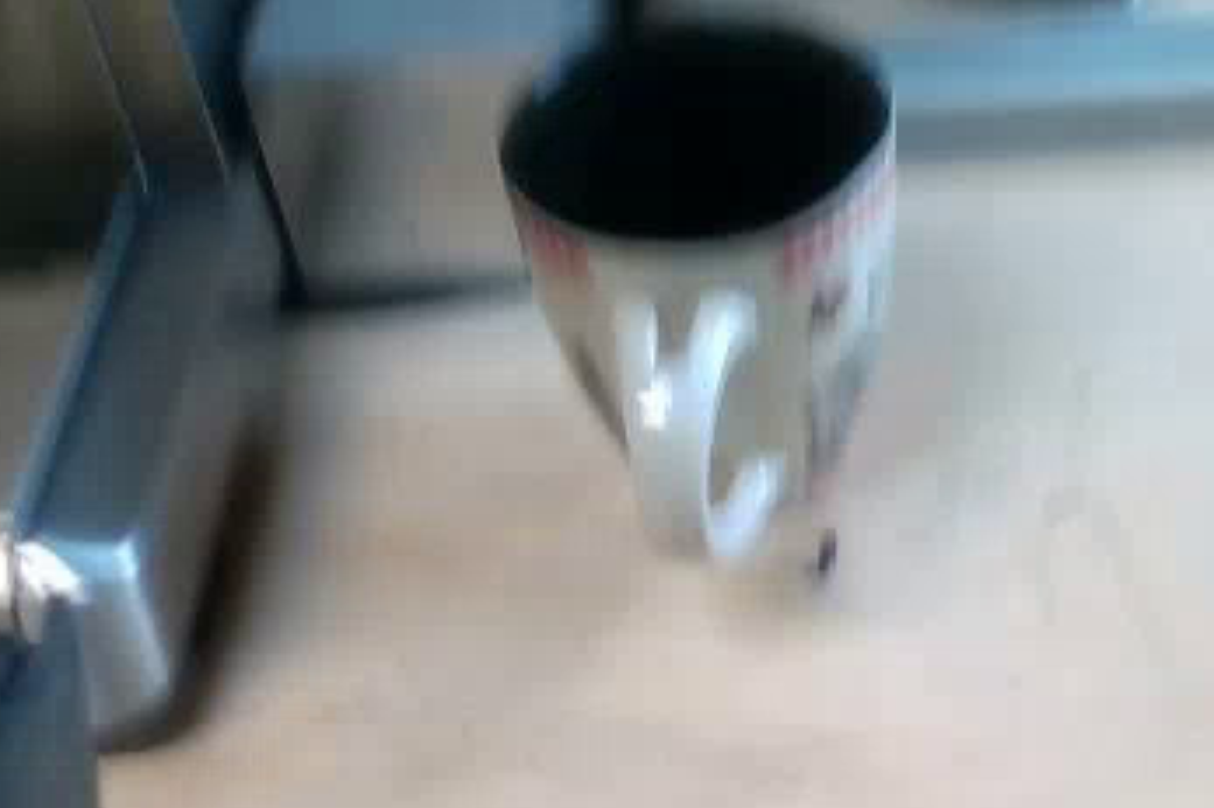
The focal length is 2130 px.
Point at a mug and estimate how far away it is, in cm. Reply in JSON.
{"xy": [711, 278], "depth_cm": 41.8}
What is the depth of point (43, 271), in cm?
49.9
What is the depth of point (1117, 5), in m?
0.601
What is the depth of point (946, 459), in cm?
50.2
